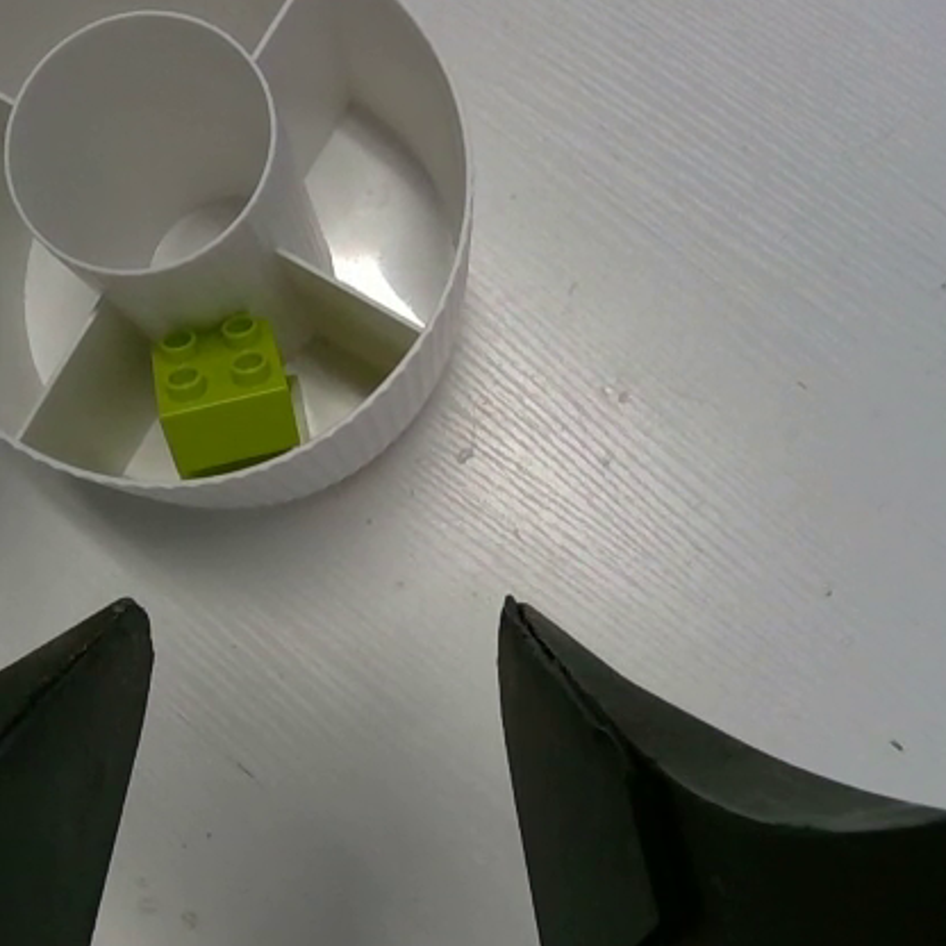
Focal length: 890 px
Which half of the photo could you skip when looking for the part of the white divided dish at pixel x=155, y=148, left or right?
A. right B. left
A
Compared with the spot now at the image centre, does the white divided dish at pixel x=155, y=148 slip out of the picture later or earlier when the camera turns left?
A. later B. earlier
A
